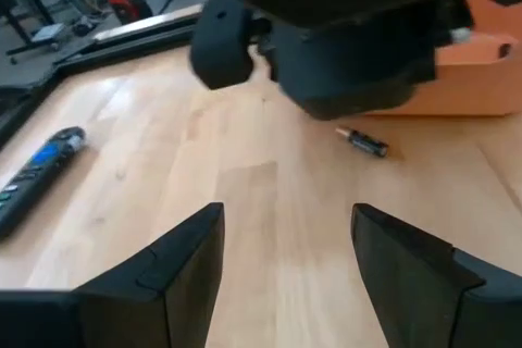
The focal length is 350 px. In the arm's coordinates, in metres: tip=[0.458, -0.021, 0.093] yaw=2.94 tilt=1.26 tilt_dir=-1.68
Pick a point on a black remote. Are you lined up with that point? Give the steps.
Black remote: pixel (5, 211)
Spot straight below the gripper: below the image
Error right in the image ≈ -0.255 m
Error up in the image ≈ 0.125 m
Image right, in the arm's axes = (cos(yaw), sin(yaw)) = (cos(2.94), sin(2.94)) = (-0.980, 0.200)
Image up, in the arm's axes = (-sin(yaw), cos(yaw)) = (-0.200, -0.980)
Move = error right × image right + error up × image up = -0.255 × (-0.980, 0.200) + 0.125 × (-0.200, -0.980) = (0.225, -0.173) m
New position = tip + move = (0.458, -0.021) + (0.225, -0.173) = (0.683, -0.194) m
Length of the move = √(0.225² + (-0.173)²) = 0.284 m
Lined up (within 0.02 m)? 0.284 ≥ 0.02, so no
